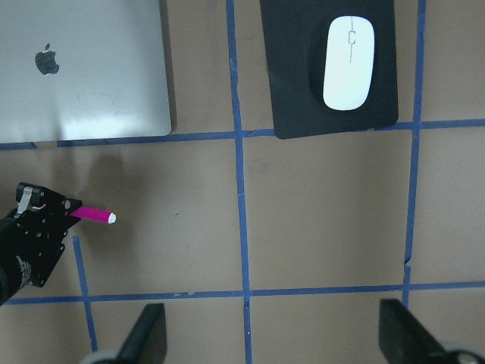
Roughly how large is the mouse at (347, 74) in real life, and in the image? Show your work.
True size ≈ 11.4 cm
Endpoints: (344, 110), (354, 15)
Size in the image = √((354 − 344)² + (110 − 15)²) = 96 px
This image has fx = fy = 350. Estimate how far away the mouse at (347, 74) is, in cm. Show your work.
Distance = focal length × true size ÷ size in the image = 350 × 11.4 ÷ 96 = 41.6 cm
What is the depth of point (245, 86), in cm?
46.3
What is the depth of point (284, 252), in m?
0.518
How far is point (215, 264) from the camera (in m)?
0.524
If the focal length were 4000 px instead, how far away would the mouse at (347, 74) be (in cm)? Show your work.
Distance = focal length × true size ÷ size in the image = 4000 × 11.4 ÷ 96 = 475.0 cm
